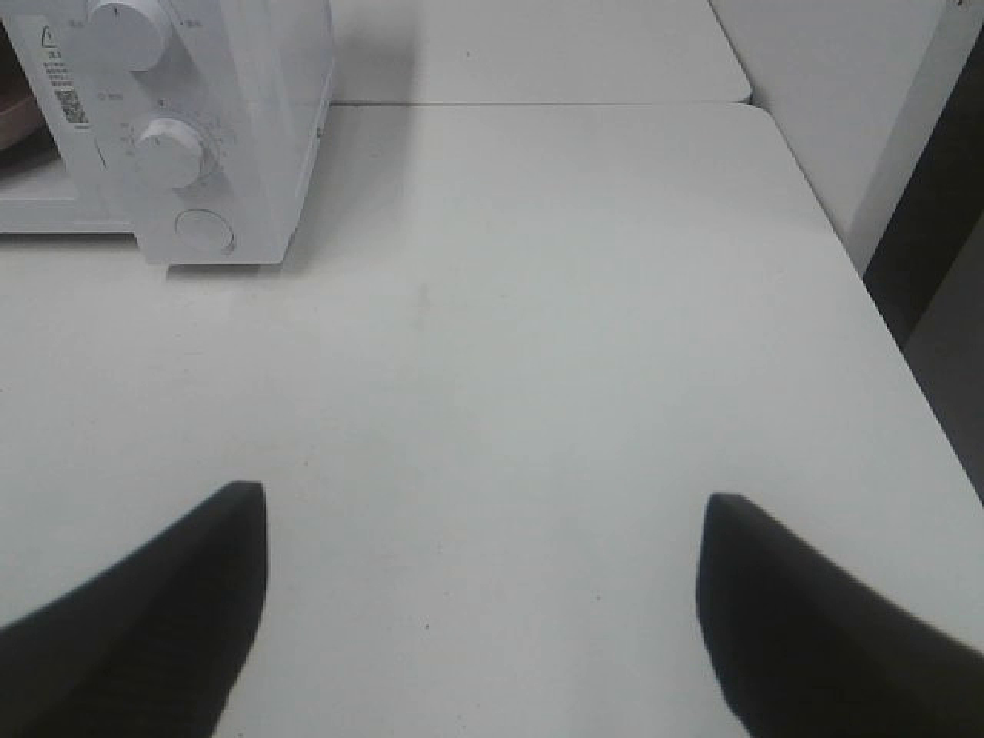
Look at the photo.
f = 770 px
How far does the TCP still need to travel forward to reach the level of the round button at pixel column 131, row 31, in m? Number only.

0.299

The round button at pixel column 131, row 31 sideways from the fingers: how far, in m?

0.165 left

Which direction along the image's vertical axis must the gripper shift to point at the round button at pixel column 131, row 31?

up

